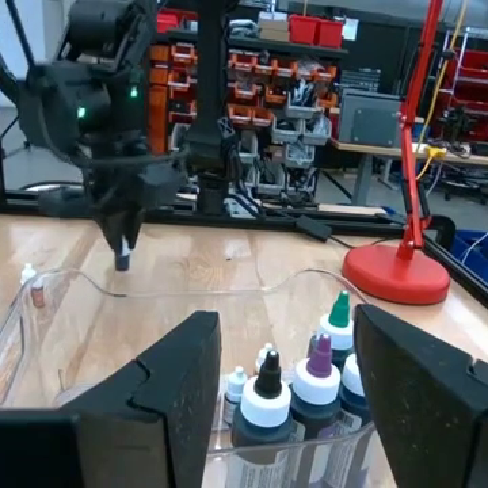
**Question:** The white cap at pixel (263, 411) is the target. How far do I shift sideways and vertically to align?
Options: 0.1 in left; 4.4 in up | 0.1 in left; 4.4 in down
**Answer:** 0.1 in left; 4.4 in down

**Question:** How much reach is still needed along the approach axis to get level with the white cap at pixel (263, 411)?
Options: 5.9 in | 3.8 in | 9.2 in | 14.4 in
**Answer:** 3.8 in

